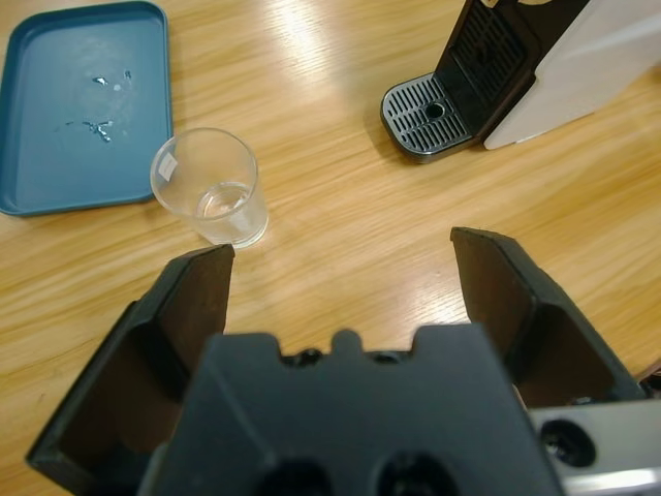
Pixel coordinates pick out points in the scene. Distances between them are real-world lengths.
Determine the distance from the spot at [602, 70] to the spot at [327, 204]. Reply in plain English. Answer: Straight line: 0.262 metres.
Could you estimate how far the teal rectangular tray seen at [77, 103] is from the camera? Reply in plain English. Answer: It's about 0.302 metres away.
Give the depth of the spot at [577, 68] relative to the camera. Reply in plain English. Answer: It's 0.232 metres away.
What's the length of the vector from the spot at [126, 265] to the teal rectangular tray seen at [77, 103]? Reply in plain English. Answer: My estimate is 0.179 metres.
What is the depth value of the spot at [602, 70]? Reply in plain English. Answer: Roughly 0.251 metres from the viewpoint.
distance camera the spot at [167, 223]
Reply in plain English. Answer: Somewhere near 0.288 metres.
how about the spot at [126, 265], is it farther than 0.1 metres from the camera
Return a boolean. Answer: True
